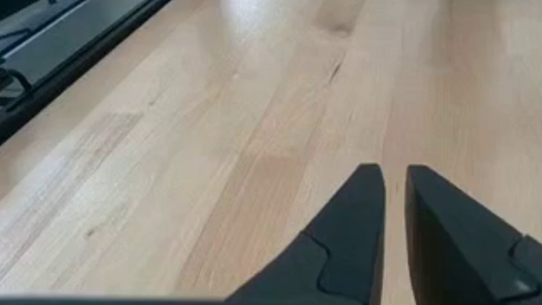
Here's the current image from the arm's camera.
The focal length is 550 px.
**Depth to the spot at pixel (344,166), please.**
370 millimeters.

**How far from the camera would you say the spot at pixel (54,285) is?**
319 millimeters.

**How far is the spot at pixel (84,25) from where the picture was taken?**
641 millimeters.

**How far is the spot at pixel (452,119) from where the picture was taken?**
390 millimeters.

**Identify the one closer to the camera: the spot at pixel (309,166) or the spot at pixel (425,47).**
The spot at pixel (309,166).

